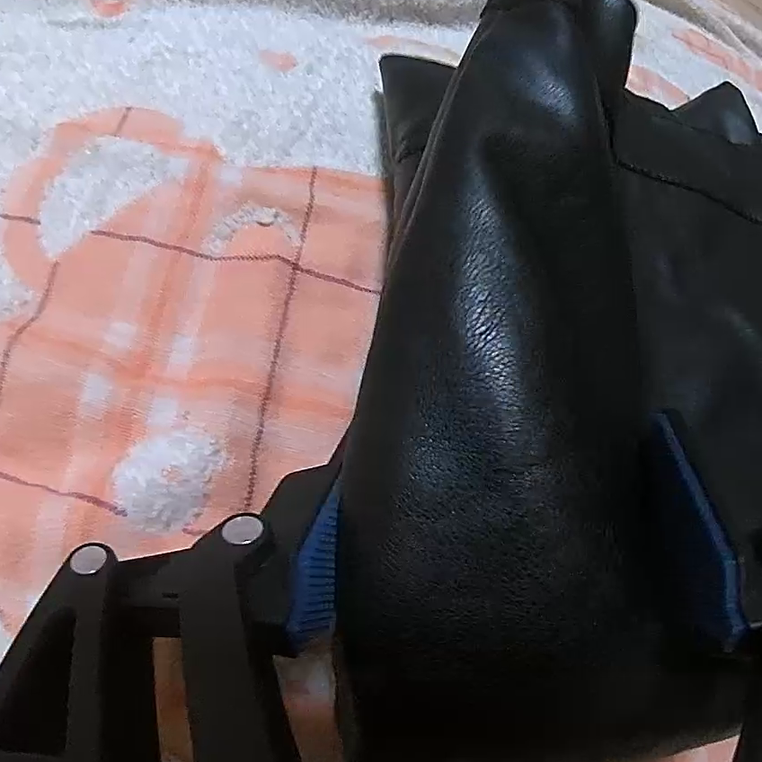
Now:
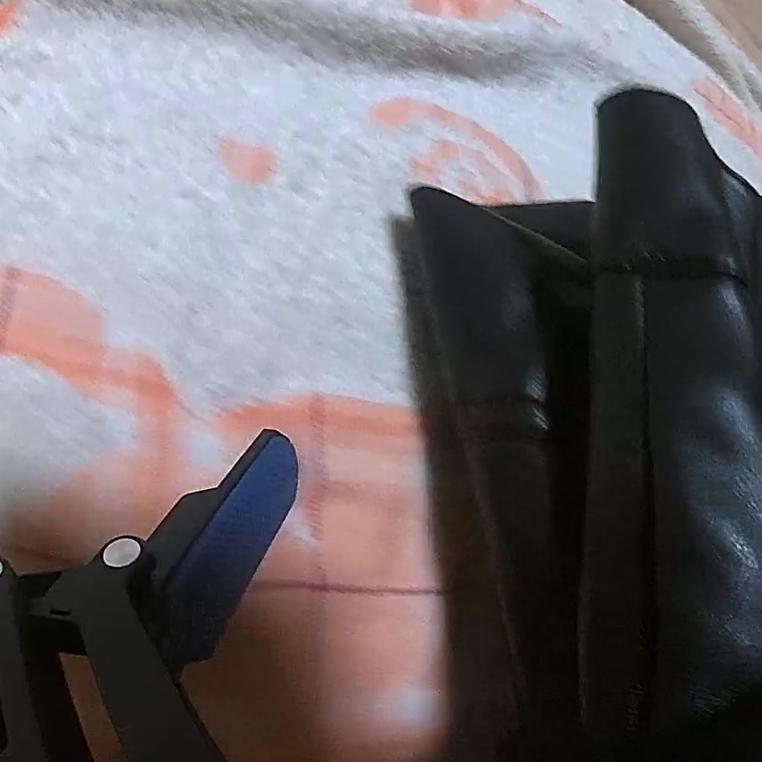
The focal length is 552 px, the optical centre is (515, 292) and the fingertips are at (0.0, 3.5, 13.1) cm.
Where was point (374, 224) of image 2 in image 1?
[361, 88]
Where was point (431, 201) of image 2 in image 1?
[392, 62]
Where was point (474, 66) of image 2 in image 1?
[444, 16]
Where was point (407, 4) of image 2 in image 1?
out of view
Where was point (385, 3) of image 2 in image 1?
out of view
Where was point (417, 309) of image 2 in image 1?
[384, 126]
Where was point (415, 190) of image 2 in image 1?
[382, 59]
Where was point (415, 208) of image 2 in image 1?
[384, 70]
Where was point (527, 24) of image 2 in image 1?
out of view
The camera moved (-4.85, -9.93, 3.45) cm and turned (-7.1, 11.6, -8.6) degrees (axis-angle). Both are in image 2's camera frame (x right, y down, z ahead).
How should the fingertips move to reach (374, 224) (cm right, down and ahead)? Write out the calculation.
Match in image 1: (361, 88)
Lens distortion: too large to triangulate
Depth ≈ 14.4 cm
Right of the camera = (x - centre x) · depth / focal length = (374 - 515) · 14.4 / 552 = -3.7 cm
Down from the camera = (y - centre y) · depth / focal length = (224 - 292) · 14.4 / 552 = -1.8 cm
From the fingertips = (right, down, depth) - fingertips = (-3.7, -1.8, 14.4) - (0.0, 3.5, 13.1) = (-3.7, -5.3, 1.3) cm
Would closing now pinch that exact spot? no
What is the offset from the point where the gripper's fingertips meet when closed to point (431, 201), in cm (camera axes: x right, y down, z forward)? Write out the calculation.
Match in image 1: (392, 62)
Lens distortion: too large to triangulate
Depth ≈ 13.9 cm
Right of the camera = (x - centre x) · depth / focal length = (431 - 515) · 13.9 / 552 = -2.1 cm
Down from the camera = (y - centre y) · depth / focal length = (201 - 292) · 13.9 / 552 = -2.3 cm
From the fingertips = (right, down, depth) - fingertips = (-2.1, -2.3, 13.9) - (0.0, 3.5, 13.1) = (-2.1, -5.8, 0.8) cm
Would closing now pinch that exact spot? no
